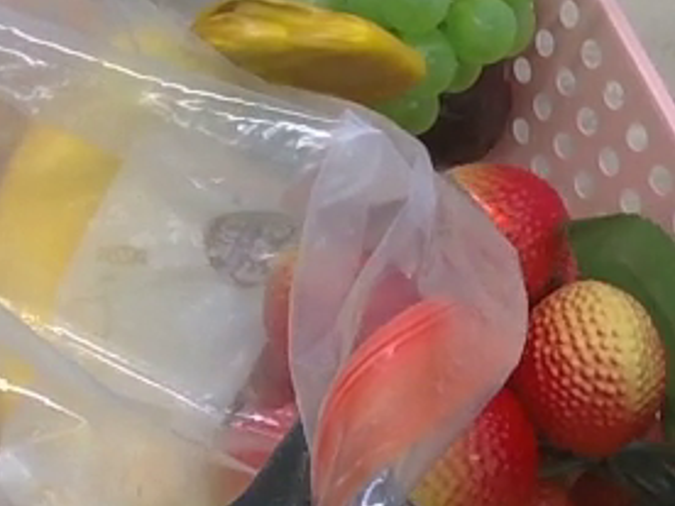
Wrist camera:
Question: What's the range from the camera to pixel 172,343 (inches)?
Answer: Its depth is about 8.5 inches.

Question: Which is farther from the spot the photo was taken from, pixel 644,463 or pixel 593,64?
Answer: Pixel 593,64 lies farther out.

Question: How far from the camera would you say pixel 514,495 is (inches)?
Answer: I'd say 8.1 inches.

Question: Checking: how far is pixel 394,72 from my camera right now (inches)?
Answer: Depth: 8.7 inches.

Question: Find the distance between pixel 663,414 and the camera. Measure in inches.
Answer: 8.6 inches from the camera.

